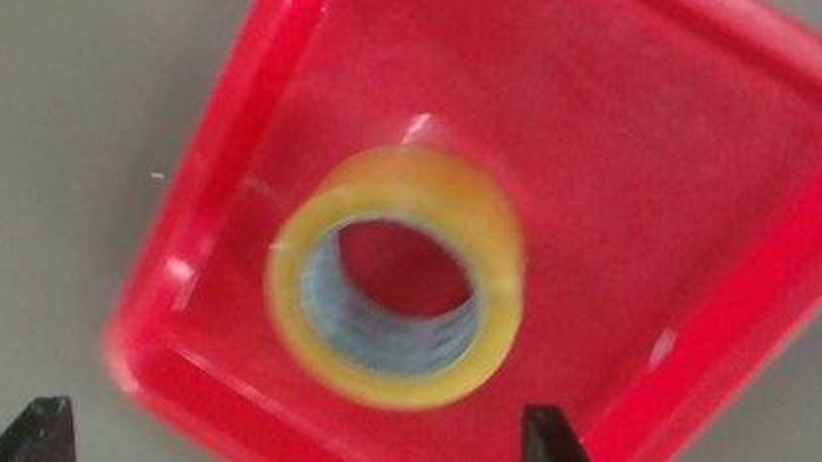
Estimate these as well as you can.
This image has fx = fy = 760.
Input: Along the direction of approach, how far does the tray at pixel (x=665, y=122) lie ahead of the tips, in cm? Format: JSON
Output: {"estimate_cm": 16.4}
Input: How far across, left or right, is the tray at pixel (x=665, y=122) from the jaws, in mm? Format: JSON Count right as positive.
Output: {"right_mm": 144}
